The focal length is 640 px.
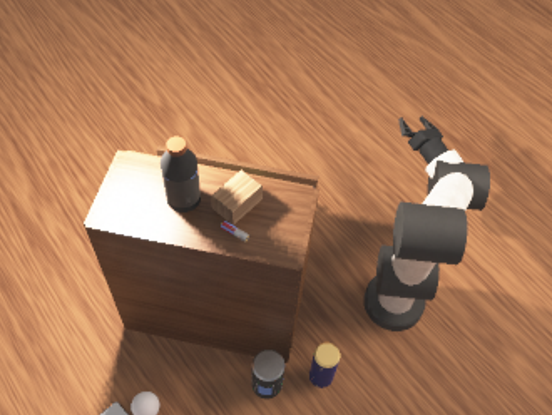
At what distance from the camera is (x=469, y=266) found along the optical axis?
1.56 meters

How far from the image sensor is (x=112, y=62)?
1903mm

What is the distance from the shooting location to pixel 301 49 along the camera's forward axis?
1.97 meters

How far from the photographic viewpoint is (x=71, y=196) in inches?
64.36

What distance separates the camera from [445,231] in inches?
44.87

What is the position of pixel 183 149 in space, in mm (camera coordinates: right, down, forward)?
(-144, -90, 991)

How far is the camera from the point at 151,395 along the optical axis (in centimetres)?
131.7

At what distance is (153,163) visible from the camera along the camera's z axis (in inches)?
45.64

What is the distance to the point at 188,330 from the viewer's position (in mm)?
1373

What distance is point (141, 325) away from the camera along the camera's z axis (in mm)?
1407
